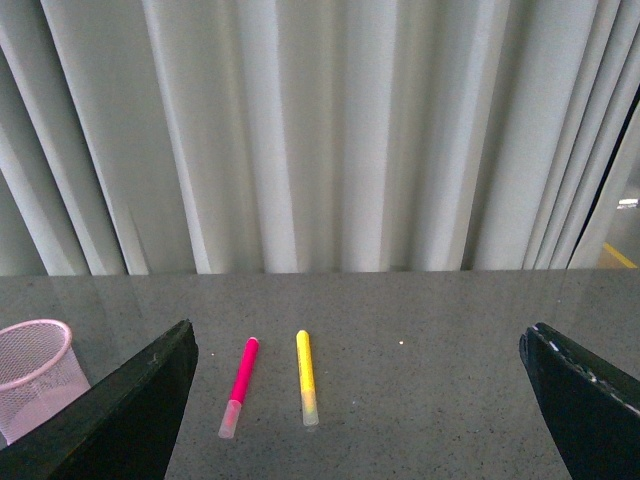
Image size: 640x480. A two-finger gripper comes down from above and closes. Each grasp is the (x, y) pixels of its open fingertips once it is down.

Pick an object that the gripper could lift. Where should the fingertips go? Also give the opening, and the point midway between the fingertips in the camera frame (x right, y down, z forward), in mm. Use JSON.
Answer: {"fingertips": [[291, 374], [321, 371]], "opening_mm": 36, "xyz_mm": [-17, 151, 470]}

